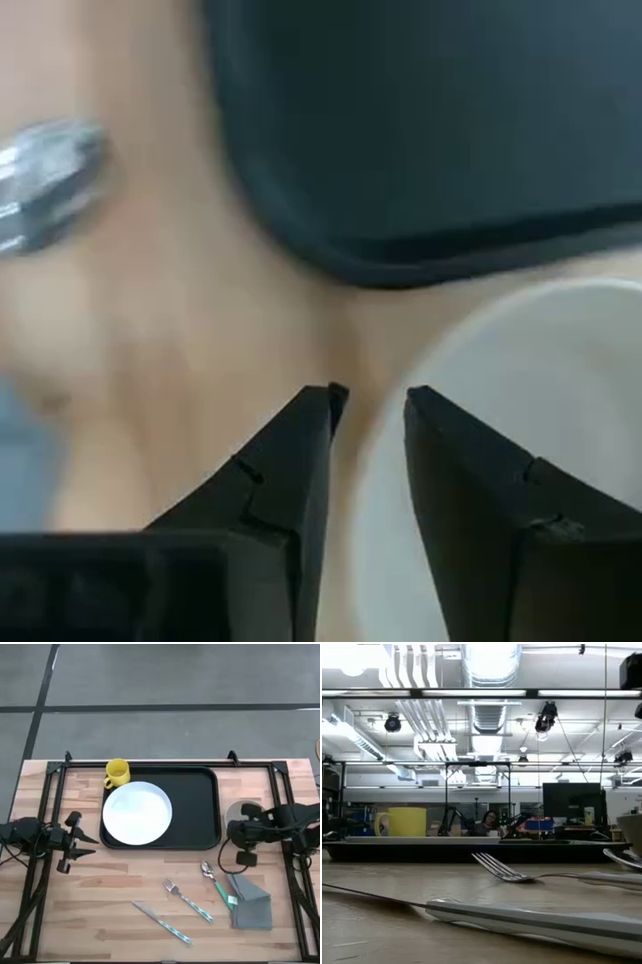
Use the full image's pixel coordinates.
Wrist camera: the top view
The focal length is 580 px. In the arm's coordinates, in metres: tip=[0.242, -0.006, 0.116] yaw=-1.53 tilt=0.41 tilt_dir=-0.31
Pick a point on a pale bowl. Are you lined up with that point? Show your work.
Pale bowl: pixel (596, 428)
Where the gripper would land: (305, 371)
Offset right in the picture ≈ 0.138 m
Offset up in the picture ≈ -0.029 m
Picture right, in the arm's axes = (cos(yaw), sin(yaw)) = (cos(-1.53), sin(-1.53)) = (0.041, -0.999)
Picture up, in the arm's axes = (-sin(yaw), cos(yaw)) = (0.999, 0.041)
Move = offset right × picture right + offset up × picture up = 0.138 × (0.041, -0.999) + (-0.029) × (0.999, 0.041) = (-0.023, -0.139) m
New position = tip + move = (0.242, -0.006) + (-0.023, -0.139) = (0.219, -0.145) m
Length of the move = √((-0.023)² + (-0.139)²) = 0.141 m
Lined up (within 0.02 m)? 0.141 ≥ 0.02, so no
